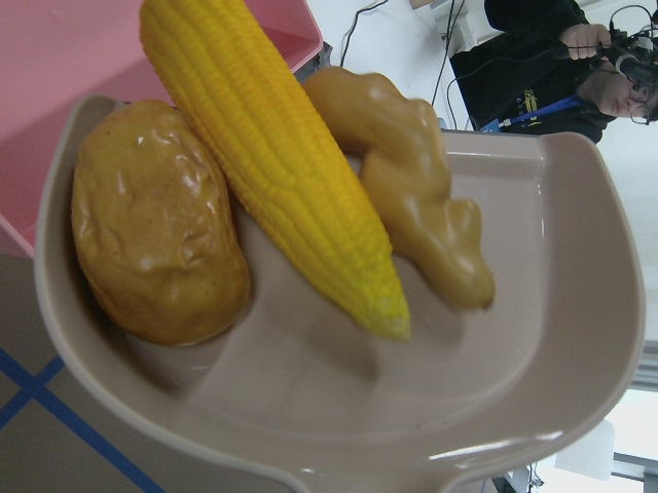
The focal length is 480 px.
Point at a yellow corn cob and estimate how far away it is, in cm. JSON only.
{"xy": [279, 163], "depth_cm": 17.4}
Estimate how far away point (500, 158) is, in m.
0.238
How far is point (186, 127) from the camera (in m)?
0.177
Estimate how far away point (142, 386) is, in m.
0.185
